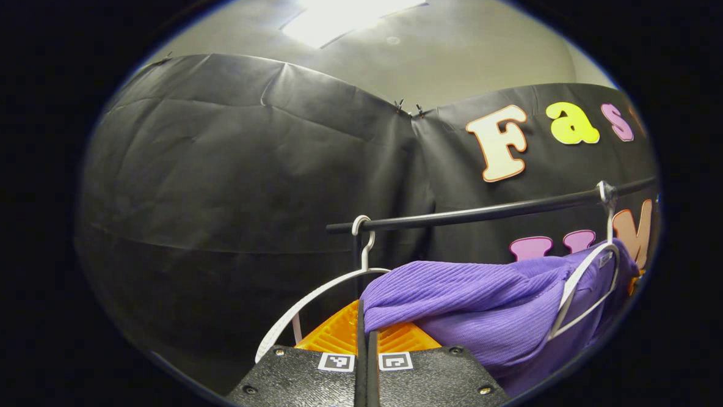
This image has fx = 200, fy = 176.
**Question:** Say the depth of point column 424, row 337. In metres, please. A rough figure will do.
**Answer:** 0.08 metres

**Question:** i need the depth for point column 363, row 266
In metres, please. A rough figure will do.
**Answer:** 0.26 metres

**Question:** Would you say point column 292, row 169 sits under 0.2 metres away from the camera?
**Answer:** no

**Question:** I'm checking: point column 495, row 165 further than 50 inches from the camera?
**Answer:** no

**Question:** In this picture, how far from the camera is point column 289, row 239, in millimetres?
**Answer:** 357 millimetres

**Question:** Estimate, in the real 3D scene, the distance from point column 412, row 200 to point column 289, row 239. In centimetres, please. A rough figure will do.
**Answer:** 48 centimetres

